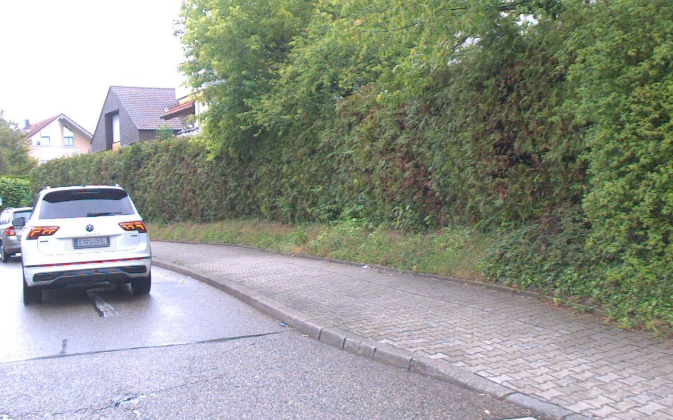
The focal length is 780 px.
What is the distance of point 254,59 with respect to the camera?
18.8 metres

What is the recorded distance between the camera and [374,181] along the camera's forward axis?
46.7 ft

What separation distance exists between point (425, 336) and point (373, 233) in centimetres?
718

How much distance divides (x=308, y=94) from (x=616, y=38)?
10264 millimetres

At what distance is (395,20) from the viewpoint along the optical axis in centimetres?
1047

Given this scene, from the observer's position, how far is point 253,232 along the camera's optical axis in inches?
808

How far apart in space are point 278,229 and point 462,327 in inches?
491

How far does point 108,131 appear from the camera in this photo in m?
63.3

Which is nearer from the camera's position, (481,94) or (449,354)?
(449,354)

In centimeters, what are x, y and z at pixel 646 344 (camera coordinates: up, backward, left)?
(-111, -676, -269)

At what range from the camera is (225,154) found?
72.9 feet

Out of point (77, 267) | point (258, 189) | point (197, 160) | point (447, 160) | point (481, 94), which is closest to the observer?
point (481, 94)

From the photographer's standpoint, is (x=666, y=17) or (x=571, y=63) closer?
(x=666, y=17)

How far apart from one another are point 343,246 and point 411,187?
97.7 inches

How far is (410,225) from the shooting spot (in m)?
13.1

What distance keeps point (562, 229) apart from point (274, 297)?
3.71 m

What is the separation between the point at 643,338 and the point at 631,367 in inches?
34.4

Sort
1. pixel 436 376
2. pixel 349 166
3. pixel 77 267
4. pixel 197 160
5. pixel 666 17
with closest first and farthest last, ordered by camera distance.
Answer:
pixel 436 376, pixel 666 17, pixel 77 267, pixel 349 166, pixel 197 160

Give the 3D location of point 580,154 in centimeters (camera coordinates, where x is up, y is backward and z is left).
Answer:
(59, -867, -273)

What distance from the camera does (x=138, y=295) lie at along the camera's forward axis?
451 inches

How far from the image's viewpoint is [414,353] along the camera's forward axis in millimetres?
6690

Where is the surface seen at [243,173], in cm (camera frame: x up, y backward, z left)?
(94, -2118, 251)

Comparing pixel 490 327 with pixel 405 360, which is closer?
pixel 405 360
